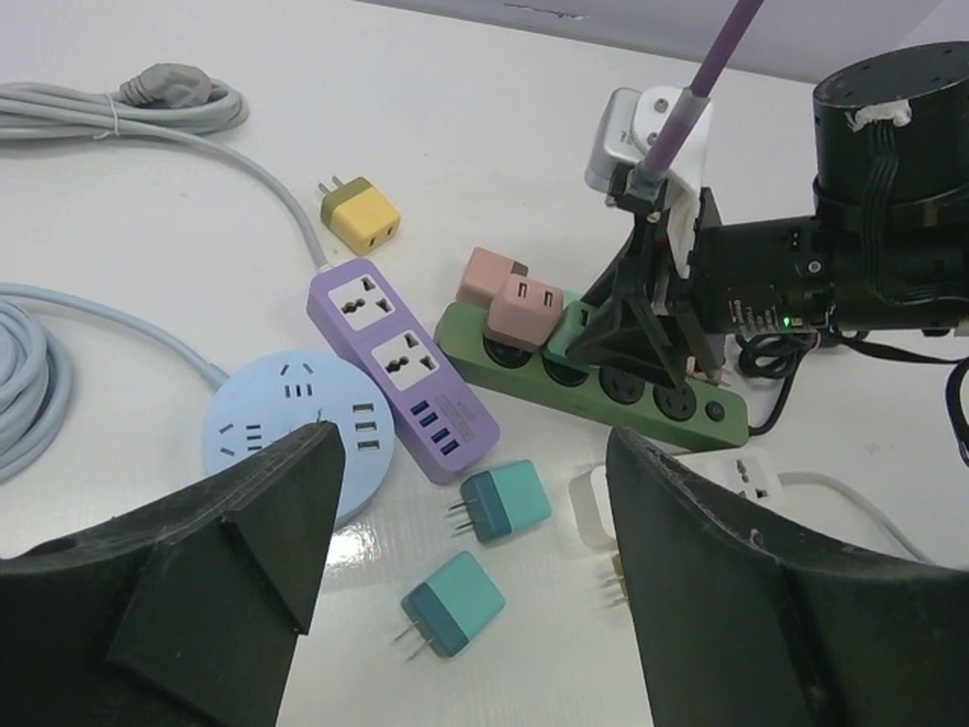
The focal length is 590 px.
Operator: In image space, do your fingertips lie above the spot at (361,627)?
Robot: Yes.
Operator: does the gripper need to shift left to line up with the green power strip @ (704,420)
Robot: No
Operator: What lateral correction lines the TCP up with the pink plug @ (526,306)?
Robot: About 2.4 centimeters right.
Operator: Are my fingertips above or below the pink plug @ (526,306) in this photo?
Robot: The fingertips appear below the pink plug @ (526,306) in the photo.
